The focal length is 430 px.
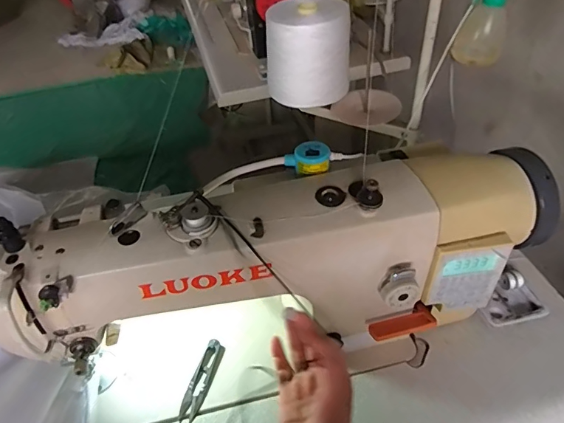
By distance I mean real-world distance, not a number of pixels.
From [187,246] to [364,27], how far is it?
113.2cm

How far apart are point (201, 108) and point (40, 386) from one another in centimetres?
227.0

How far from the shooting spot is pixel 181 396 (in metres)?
0.519

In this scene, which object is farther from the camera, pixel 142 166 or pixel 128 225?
pixel 142 166

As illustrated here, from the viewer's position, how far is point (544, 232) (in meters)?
0.485

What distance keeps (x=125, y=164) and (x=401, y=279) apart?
2.341 metres

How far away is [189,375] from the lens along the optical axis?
21.22 inches

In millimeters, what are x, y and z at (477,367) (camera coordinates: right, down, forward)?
(237, 190, 537)

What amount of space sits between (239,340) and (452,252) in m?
0.289

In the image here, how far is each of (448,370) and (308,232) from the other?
0.905 ft

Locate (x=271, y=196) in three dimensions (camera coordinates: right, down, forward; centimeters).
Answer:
(-1.2, -1.5, 45.1)

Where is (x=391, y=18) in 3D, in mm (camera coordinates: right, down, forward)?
(290, -512, 1169)

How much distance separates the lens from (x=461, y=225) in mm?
449

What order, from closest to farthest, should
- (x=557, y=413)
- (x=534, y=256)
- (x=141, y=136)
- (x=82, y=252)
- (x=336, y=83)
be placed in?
1. (x=82, y=252)
2. (x=557, y=413)
3. (x=336, y=83)
4. (x=534, y=256)
5. (x=141, y=136)

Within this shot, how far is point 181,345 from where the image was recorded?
572mm

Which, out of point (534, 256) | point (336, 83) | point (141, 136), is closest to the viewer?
point (336, 83)

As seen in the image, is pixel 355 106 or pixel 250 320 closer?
pixel 250 320

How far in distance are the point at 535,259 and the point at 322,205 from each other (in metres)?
0.788

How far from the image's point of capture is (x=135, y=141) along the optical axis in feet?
8.096

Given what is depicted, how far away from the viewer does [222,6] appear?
1564 millimetres

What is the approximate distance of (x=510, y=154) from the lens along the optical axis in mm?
508

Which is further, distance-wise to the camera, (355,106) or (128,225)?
(355,106)

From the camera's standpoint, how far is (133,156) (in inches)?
98.52
